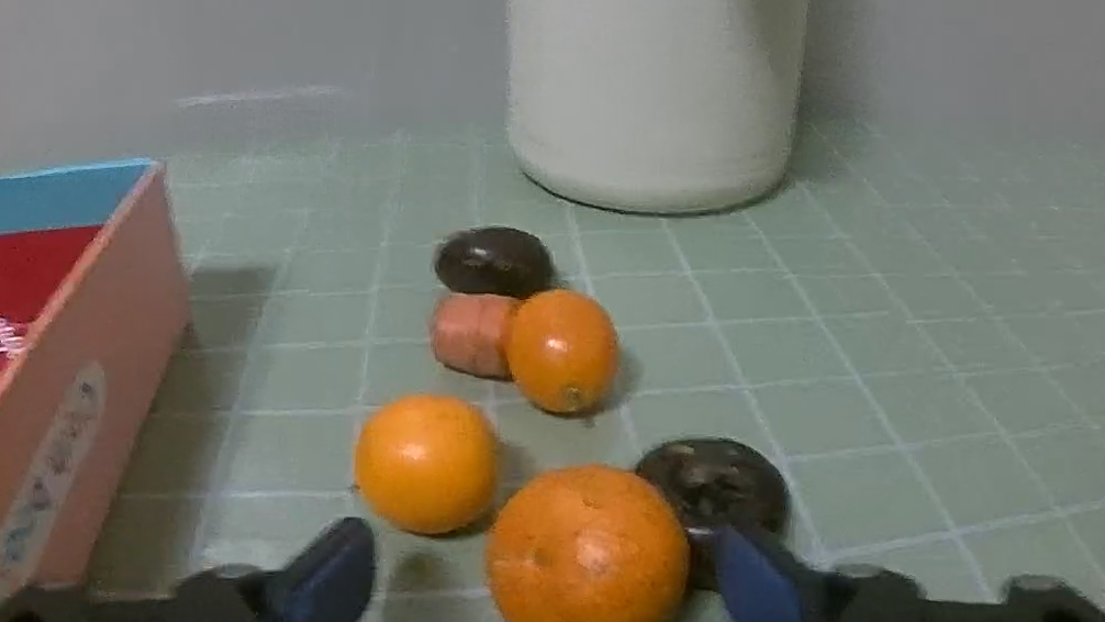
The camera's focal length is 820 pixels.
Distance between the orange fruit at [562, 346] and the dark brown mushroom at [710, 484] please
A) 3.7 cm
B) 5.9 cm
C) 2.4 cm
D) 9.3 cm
B
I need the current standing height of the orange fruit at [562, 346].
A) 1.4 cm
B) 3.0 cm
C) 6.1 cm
B
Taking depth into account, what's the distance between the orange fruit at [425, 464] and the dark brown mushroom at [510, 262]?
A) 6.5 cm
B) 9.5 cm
B
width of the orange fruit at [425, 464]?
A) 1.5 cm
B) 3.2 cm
B
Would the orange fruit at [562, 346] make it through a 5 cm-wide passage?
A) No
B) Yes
B
